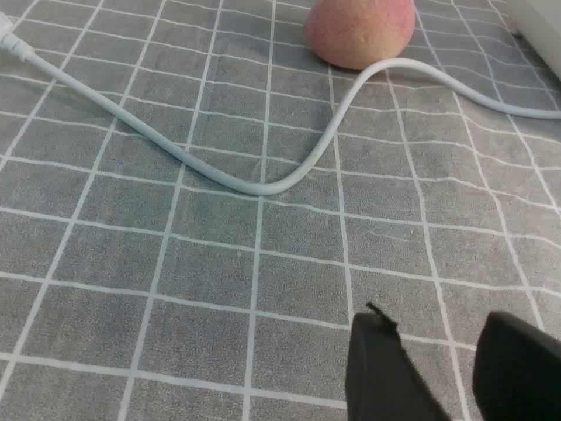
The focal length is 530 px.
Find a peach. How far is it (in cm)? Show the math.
Position in the image: (357, 30)
Opposite edges: (305, 34), (411, 34)
Size in pixels = 411 − 305 = 106 px
Actual size ≈ 7.7 cm
Depth = focal length × actual size ÷ size in pixels = 530 × 7.7 ÷ 106 = 38.5 cm
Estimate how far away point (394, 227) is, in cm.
29.1
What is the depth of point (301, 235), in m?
0.27
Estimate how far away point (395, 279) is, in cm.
26.3
